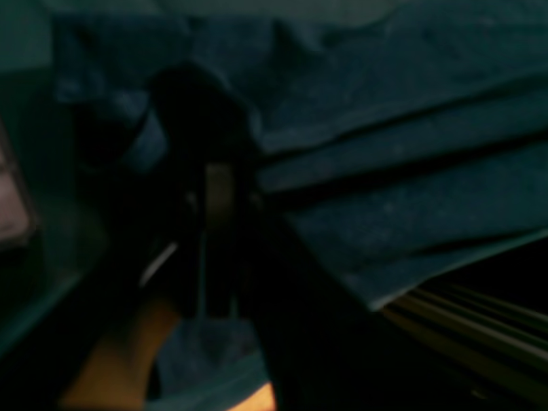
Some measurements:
1. I want the one farther from the camera, pixel 384,11 or pixel 267,19.
Pixel 384,11.
2. What's the as-the-crow-flies distance from pixel 267,19 to pixel 91,99 in centimetres?
8 cm.
3. Which is at less depth: pixel 91,99 or pixel 403,2?
Pixel 91,99.
